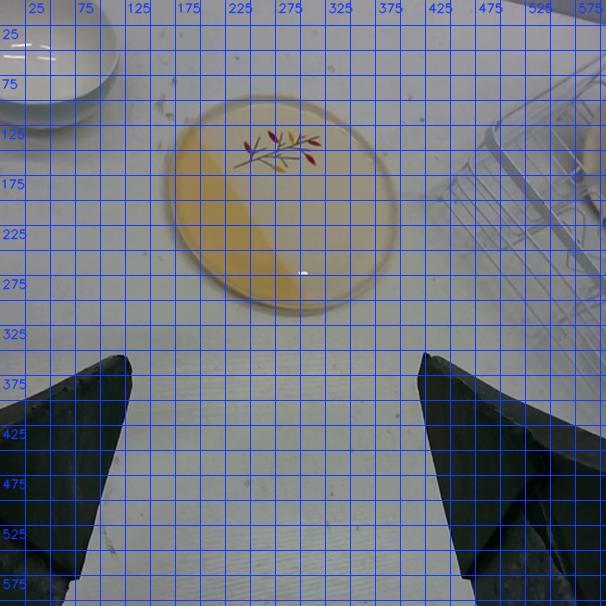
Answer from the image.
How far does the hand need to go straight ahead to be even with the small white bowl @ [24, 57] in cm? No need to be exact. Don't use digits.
Thirty-two centimetres.

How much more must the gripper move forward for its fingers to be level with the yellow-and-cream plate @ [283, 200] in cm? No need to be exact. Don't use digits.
Twenty-seven centimetres.

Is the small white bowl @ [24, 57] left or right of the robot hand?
Left.

